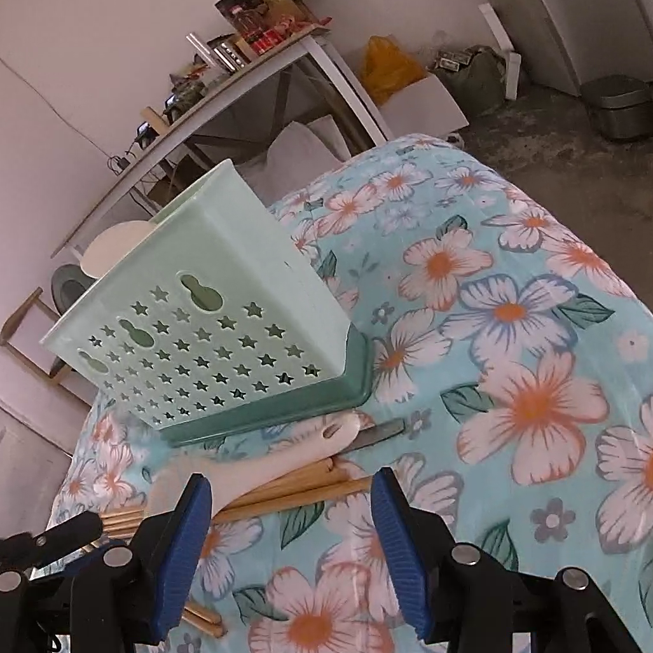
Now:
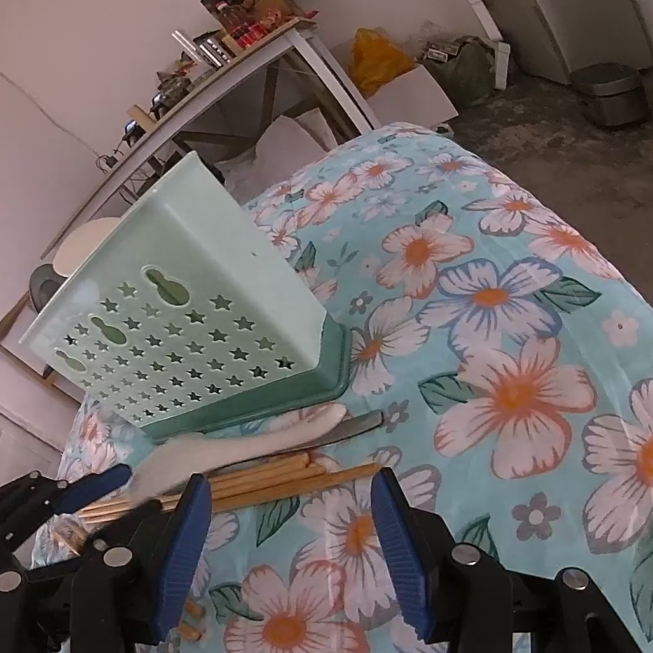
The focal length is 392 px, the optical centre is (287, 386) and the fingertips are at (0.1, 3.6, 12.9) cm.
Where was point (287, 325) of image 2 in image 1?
[316, 334]
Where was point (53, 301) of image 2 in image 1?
[81, 302]
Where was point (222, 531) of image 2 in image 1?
[245, 535]
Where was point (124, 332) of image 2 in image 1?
[152, 336]
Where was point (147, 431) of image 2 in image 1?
[165, 433]
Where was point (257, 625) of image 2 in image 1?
[282, 625]
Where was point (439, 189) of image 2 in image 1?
[458, 203]
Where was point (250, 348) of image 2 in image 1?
[278, 355]
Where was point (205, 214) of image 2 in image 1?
[241, 222]
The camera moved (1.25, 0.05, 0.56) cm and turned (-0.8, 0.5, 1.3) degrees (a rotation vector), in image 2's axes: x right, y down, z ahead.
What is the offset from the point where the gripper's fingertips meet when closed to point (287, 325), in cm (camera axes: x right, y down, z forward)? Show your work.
Match in image 1: (316, 334)
Lens distortion: small
With the camera's turn undone = (316, 334) rotated by (0.8, -0.5, -1.3) degrees = (311, 328)
Disparity in x = 311 − 287 = 24 px
Pixels from centre = 311 − 287 = 24 px
Depth = (focal length × move right − pixels from centre × move ahead) / disparity = (392 × 1.25 − 24 × 0.56) / 24 = (490 − 13.44) / 24 = 476.56 / 24 = 19.9 cm
Right of the camera = (x − centre x) × depth / focal length = (287 − 287) × 19.9 / 392 = 0.0 cm
Down from the camera = (y − centre y) × depth / focal length = (325 − 386) × 19.9 / 392 = -3.1 cm
From the fingertips = (right, down, depth) − fingertips = (0.0, -3.1, 19.9) − (0.1, 3.6, 12.9) = (-0.1, -6.7, 7.0) cm
If I closed now, would that point be between the fingertips? no
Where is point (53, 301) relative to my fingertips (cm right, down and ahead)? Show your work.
Match in image 1: (81, 302)
Lens distortion: too large to triangulate
Estimated depth ≈ 19.4 cm
Right of the camera ≈ -13.5 cm
Down from the camera ≈ -4.9 cm
From the fingertips = (right, down, depth) − fingertips = (-13.5, -4.9, 19.4) − (0.1, 3.6, 12.9) = (-13.6, -8.5, 6.5) cm
If I closed now, would that point be between the fingertips? no
